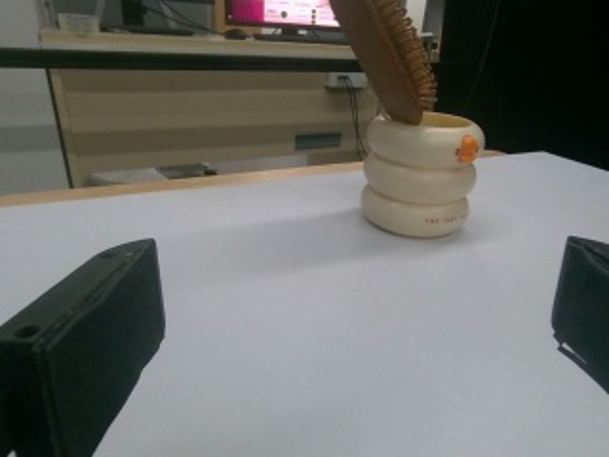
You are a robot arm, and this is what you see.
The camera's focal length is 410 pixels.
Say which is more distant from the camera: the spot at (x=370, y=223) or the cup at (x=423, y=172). spot at (x=370, y=223)
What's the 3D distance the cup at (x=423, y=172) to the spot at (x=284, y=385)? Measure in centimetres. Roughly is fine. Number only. 21
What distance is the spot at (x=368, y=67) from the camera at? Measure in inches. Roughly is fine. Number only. 13
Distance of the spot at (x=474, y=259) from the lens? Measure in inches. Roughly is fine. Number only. 13
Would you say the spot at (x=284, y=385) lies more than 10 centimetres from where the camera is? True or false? true
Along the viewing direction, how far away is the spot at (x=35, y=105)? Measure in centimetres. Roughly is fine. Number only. 120
